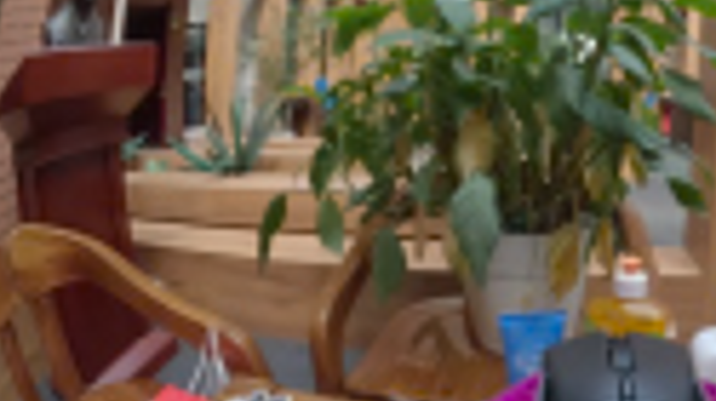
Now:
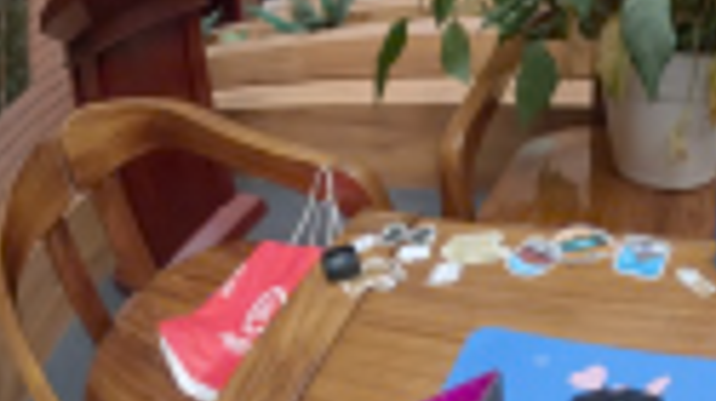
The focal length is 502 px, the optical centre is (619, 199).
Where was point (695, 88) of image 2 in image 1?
[535, 266]
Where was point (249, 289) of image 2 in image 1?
out of view
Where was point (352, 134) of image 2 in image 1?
[253, 286]
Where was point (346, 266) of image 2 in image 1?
out of view
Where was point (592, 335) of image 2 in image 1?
out of view
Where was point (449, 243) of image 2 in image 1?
out of view
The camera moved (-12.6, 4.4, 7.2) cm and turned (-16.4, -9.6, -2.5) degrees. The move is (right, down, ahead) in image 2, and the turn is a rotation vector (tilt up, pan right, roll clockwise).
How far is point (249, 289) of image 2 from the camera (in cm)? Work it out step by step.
Same point in image 1: out of view, so can't triangulate
Depth ~ 57.1 cm
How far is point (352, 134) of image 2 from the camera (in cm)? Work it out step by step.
Same point in image 1: (253, 286)
Lens distortion: too large to triangulate
Depth ~ 154.2 cm
